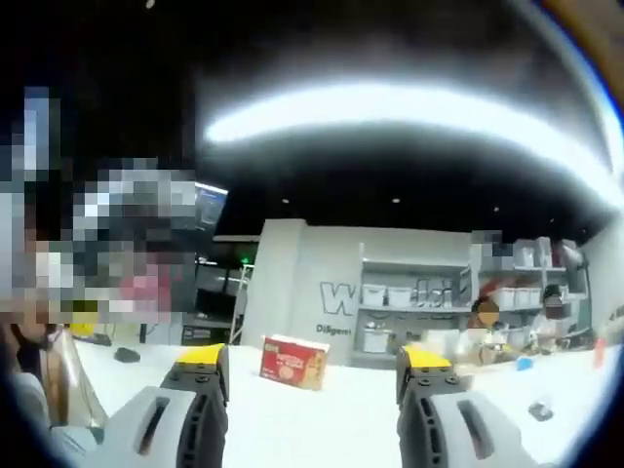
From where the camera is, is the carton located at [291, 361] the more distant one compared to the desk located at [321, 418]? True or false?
true
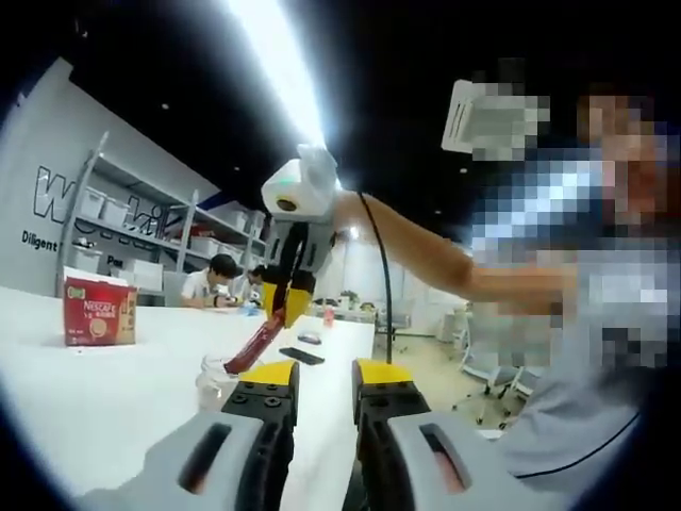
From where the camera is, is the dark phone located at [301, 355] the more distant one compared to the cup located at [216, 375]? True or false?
true
